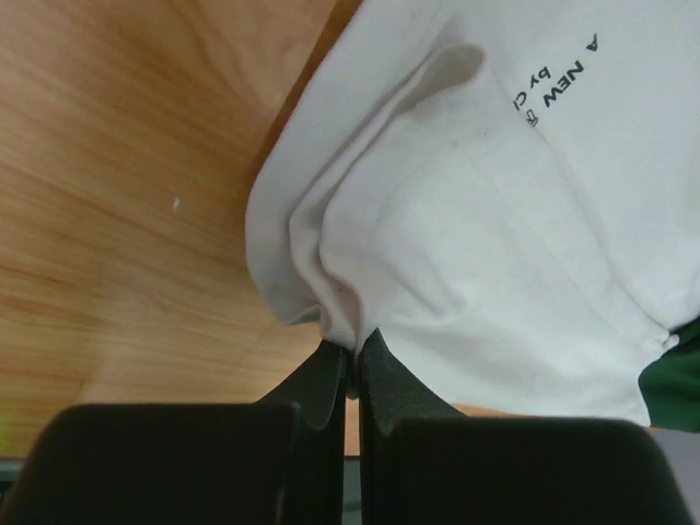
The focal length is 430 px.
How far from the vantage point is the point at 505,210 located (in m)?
0.167

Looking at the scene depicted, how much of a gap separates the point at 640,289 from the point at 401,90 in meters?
0.226

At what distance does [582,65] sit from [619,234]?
0.107m

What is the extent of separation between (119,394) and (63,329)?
38 millimetres

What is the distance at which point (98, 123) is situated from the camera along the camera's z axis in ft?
0.310

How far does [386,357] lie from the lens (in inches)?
4.05

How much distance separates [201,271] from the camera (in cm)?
13.2

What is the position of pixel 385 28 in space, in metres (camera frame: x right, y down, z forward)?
(0.007, -0.060, 0.107)

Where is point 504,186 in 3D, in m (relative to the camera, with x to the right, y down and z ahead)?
(0.055, -0.030, 0.159)

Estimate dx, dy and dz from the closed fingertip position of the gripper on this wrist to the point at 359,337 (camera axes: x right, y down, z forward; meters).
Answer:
(0.002, -0.001, -0.031)

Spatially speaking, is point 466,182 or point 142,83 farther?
point 466,182

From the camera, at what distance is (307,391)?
0.081 metres

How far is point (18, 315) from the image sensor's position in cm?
11.7

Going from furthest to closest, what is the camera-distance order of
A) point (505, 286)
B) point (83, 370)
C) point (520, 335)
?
point (520, 335)
point (505, 286)
point (83, 370)

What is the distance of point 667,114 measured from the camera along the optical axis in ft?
0.566

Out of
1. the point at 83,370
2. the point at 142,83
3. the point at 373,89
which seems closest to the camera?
the point at 142,83

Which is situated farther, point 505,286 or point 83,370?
point 505,286

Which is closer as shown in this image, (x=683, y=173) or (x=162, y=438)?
(x=162, y=438)

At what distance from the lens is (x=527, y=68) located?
0.432 ft

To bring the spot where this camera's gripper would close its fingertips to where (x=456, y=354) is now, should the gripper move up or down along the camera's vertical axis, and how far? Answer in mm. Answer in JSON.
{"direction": "down", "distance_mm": 24}

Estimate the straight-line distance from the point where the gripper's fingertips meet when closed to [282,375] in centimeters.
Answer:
5.5

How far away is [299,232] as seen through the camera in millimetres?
133

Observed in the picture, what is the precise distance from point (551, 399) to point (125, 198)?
0.289m

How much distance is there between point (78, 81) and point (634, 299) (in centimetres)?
30.3

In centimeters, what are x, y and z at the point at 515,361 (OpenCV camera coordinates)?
(8.9, 5.4, 23.9)

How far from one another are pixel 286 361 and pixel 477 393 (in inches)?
4.78

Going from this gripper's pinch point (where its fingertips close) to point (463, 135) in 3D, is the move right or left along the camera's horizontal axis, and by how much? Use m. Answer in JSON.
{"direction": "right", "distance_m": 0.035}
